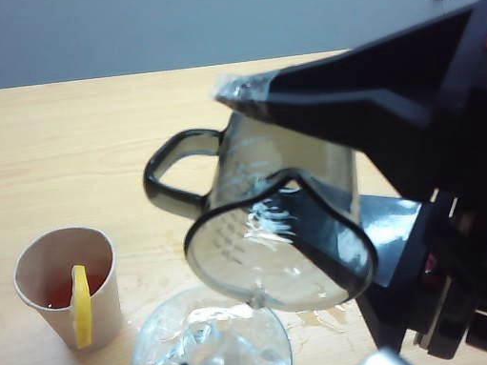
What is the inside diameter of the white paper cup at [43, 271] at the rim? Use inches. 2.8 inches
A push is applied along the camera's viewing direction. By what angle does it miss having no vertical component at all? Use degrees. 45 degrees
